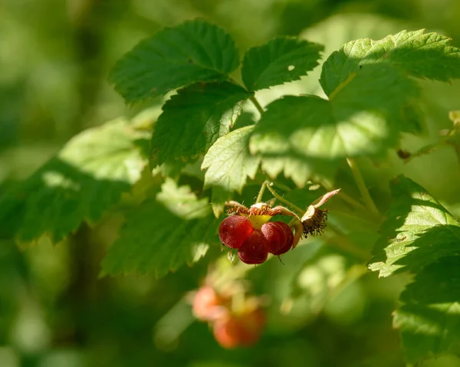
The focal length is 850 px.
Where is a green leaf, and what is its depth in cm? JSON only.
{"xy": [333, 124], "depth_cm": 19.2}
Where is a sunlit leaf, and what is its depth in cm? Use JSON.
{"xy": [175, 60], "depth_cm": 25.7}
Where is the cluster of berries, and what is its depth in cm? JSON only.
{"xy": [257, 232], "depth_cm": 21.5}
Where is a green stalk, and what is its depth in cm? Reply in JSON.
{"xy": [363, 187], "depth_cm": 23.7}
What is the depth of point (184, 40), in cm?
26.7
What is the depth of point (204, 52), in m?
0.260
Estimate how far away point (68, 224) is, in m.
0.275
